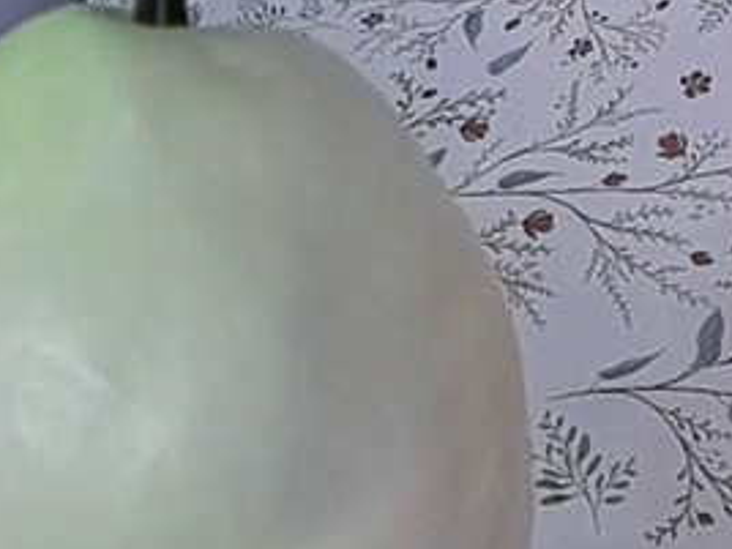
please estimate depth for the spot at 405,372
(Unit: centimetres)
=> 6.2 centimetres.
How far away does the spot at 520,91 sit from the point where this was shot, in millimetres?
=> 480 millimetres.
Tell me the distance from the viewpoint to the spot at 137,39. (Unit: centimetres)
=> 5.9 centimetres.
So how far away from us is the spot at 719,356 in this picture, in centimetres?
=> 35.8 centimetres.
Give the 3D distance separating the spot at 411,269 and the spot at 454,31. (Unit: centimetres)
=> 48.5 centimetres.
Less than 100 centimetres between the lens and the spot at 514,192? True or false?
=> True.
